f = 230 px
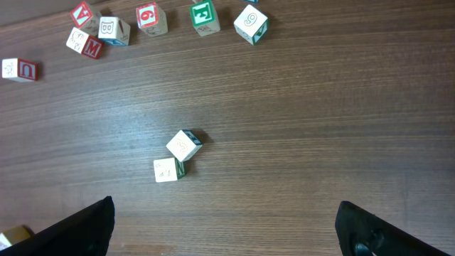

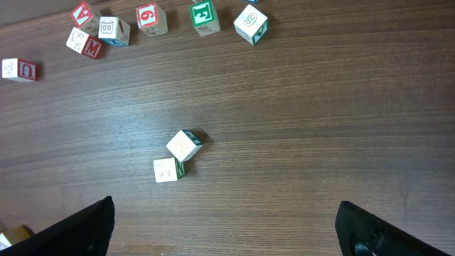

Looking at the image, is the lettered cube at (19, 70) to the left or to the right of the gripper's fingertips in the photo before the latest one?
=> Left.
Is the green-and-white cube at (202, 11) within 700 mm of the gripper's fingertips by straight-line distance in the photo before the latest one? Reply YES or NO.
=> YES.
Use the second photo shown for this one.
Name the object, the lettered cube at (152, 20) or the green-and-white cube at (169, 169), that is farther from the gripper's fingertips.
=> The lettered cube.
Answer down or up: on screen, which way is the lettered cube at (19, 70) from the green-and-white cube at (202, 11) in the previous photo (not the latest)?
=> Down.
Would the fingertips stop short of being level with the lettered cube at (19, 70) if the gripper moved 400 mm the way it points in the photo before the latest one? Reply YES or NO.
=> NO.
